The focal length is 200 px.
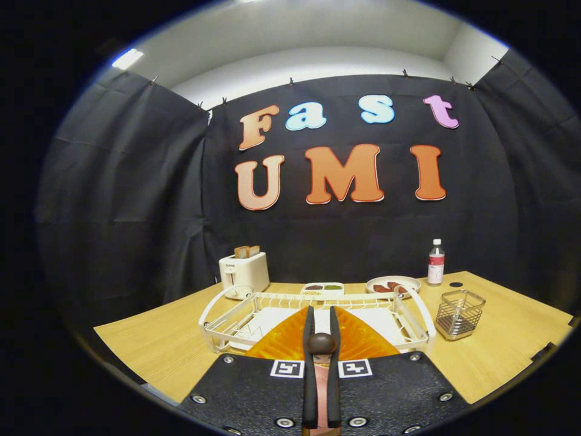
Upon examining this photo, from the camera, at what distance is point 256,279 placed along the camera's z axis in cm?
64.3

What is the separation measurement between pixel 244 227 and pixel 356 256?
567 millimetres

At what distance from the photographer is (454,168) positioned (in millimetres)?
658

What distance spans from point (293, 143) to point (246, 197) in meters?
0.391

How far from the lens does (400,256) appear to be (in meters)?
0.742

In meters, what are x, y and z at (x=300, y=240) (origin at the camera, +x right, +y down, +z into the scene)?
(0.044, 0.115, 0.894)

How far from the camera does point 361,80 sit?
0.810 m

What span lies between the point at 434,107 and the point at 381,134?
0.402m

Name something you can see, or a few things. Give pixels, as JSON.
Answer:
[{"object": "wire basket", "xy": [460, 313]}, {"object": "white dish rack", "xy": [229, 321]}, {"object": "orange plate", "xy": [364, 340]}]

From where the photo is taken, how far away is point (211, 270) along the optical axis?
1002 mm

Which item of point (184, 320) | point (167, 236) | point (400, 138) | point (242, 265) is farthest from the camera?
point (167, 236)

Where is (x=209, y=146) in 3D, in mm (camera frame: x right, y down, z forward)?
(-502, -491, 1052)

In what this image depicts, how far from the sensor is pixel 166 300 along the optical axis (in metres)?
0.745

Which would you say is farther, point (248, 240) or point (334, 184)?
point (248, 240)

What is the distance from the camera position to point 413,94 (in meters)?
0.712

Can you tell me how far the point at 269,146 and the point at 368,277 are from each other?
0.874 m

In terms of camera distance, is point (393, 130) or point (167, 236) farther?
point (167, 236)

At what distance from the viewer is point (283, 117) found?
943 millimetres
